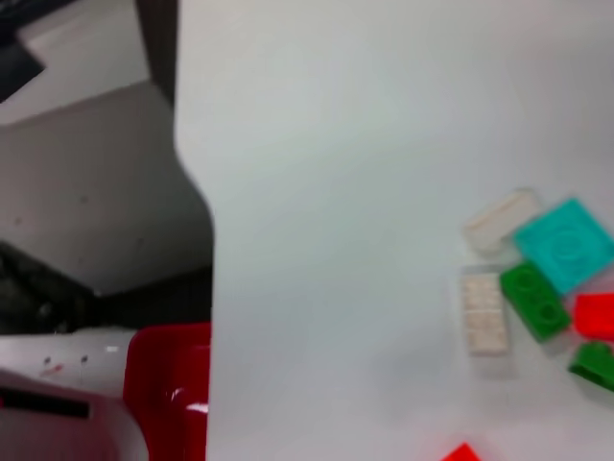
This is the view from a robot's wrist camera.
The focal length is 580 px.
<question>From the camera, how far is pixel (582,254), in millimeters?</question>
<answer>244 mm</answer>
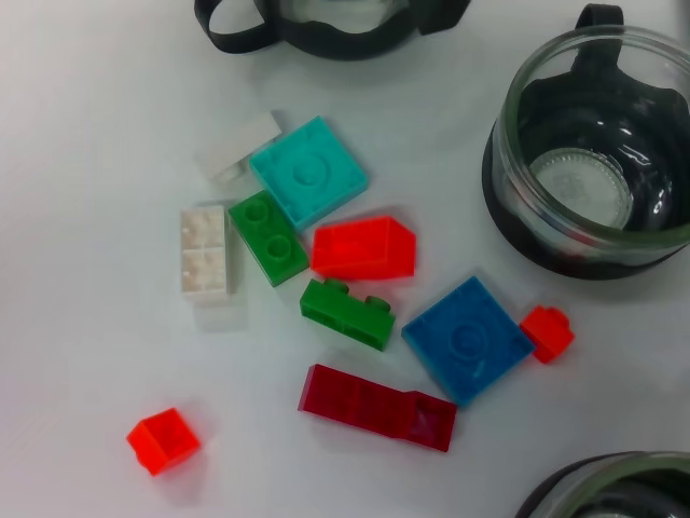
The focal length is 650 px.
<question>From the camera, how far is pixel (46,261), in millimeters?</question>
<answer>233 mm</answer>
